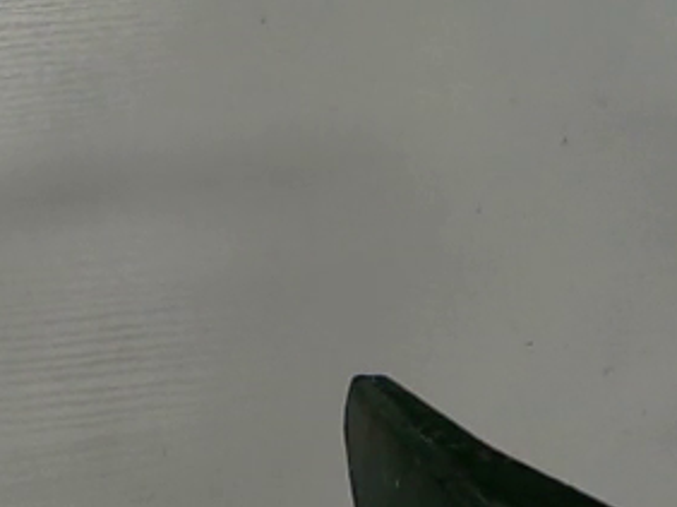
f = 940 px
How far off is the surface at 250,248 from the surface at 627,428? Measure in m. approx. 0.17 m
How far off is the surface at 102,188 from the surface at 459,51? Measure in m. approx. 0.13 m
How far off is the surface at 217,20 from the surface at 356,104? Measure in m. approx. 0.05 m
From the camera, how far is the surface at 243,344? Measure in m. approx. 0.32 m
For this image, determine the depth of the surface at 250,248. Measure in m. approx. 0.31 m
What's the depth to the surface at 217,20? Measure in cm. approx. 30 cm
